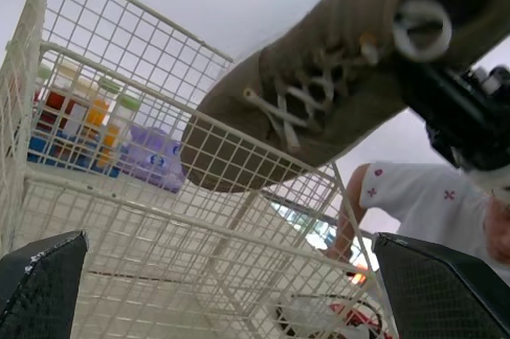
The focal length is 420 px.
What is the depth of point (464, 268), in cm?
7.1
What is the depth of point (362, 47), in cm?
22.7
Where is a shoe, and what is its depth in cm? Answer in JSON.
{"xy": [311, 93], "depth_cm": 26.9}
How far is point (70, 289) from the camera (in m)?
0.090
